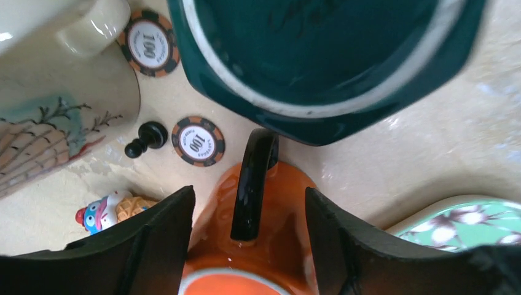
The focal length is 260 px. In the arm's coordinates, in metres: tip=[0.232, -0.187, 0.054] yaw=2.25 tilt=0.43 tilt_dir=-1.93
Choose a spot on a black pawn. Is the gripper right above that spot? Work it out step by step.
Black pawn: at (145, 139)
Spot straight below the gripper: (250, 193)
Offset right in the picture ≈ -0.084 m
Offset up in the picture ≈ 0.011 m
Picture right, in the arm's axes = (cos(yaw), sin(yaw)) = (cos(2.25), sin(2.25)) = (-0.628, 0.778)
Picture up, in the arm's axes = (-sin(yaw), cos(yaw)) = (-0.778, -0.628)
Move = offset right * picture right + offset up * picture up = -0.084 * (-0.628, 0.778) + 0.011 * (-0.778, -0.628) = (0.044, -0.072) m
Goal = tip + move = (0.232, -0.187) + (0.044, -0.072) = (0.276, -0.259) m
Distance to move = sqrt(0.044^2 + (-0.072)^2) = 0.084 m
Lined up (within 0.02 m)? 0.084 >= 0.02, so no
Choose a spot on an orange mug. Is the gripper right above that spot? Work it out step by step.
Orange mug: at (285, 215)
Spot straight below the gripper: (250, 193)
Offset right in the picture ≈ 0.021 m
Offset up in the picture ≈ -0.007 m
Picture right, in the arm's axes = (cos(yaw), sin(yaw)) = (cos(2.25), sin(2.25)) = (-0.628, 0.778)
Picture up, in the arm's axes = (-sin(yaw), cos(yaw)) = (-0.778, -0.628)
Move = offset right * picture right + offset up * picture up = 0.021 * (-0.628, 0.778) + (-0.007) * (-0.778, -0.628) = (-0.008, 0.021) m
Goal = tip + move = (0.232, -0.187) + (-0.008, 0.021) = (0.224, -0.166) m
Distance to move = sqrt((-0.008)^2 + 0.021^2) = 0.022 m
Lined up (within 0.02 m)? 0.022 >= 0.02, so no
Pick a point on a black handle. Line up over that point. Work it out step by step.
Black handle: at (252, 172)
Spot straight below the gripper: (250, 193)
Offset right in the picture ≈ 0.008 m
Offset up in the picture ≈ 0.029 m
Picture right, in the arm's axes = (cos(yaw), sin(yaw)) = (cos(2.25), sin(2.25)) = (-0.628, 0.778)
Picture up, in the arm's axes = (-sin(yaw), cos(yaw)) = (-0.778, -0.628)
Move = offset right * picture right + offset up * picture up = 0.008 * (-0.628, 0.778) + 0.029 * (-0.778, -0.628) = (-0.028, -0.012) m
Goal = tip + move = (0.232, -0.187) + (-0.028, -0.012) = (0.204, -0.199) m
Distance to move = sqrt((-0.028)^2 + (-0.012)^2) = 0.030 m
Lined up already (within 0.02 m)? 0.030 >= 0.02, so no
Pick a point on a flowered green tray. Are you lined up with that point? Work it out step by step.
Flowered green tray: at (467, 224)
Spot straight below the gripper: (250, 193)
Offset right in the picture ≈ 0.142 m
Offset up in the picture ≈ -0.036 m
Picture right, in the arm's axes = (cos(yaw), sin(yaw)) = (cos(2.25), sin(2.25)) = (-0.628, 0.778)
Picture up, in the arm's axes = (-sin(yaw), cos(yaw)) = (-0.778, -0.628)
Move = offset right * picture right + offset up * picture up = 0.142 * (-0.628, 0.778) + (-0.036) * (-0.778, -0.628) = (-0.061, 0.133) m
Goal = tip + move = (0.232, -0.187) + (-0.061, 0.133) = (0.171, -0.054) m
Distance to move = sqrt((-0.061)^2 + 0.133^2) = 0.146 m
Lined up (within 0.02 m)? 0.146 >= 0.02, so no
